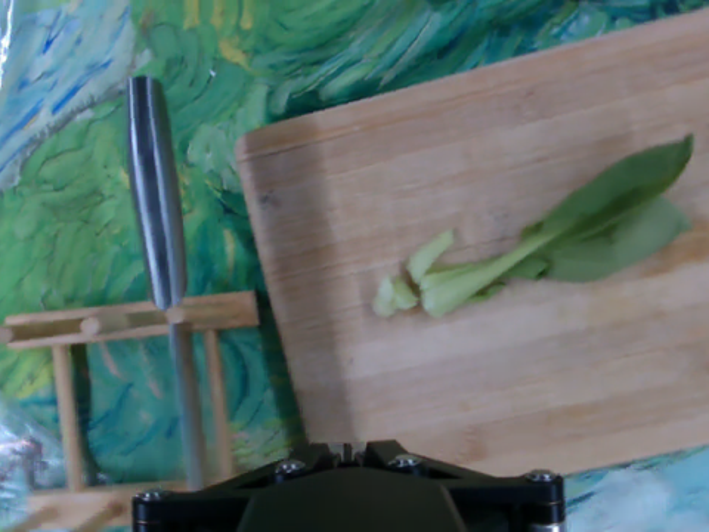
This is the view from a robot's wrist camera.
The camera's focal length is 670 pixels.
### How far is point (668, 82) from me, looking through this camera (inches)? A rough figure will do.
15 in.

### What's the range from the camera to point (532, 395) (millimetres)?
383 mm.

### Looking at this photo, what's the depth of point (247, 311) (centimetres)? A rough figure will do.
41 cm.

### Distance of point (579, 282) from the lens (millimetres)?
380 mm.

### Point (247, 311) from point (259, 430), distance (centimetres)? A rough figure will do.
8 cm.

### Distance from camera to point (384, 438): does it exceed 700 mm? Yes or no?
No.

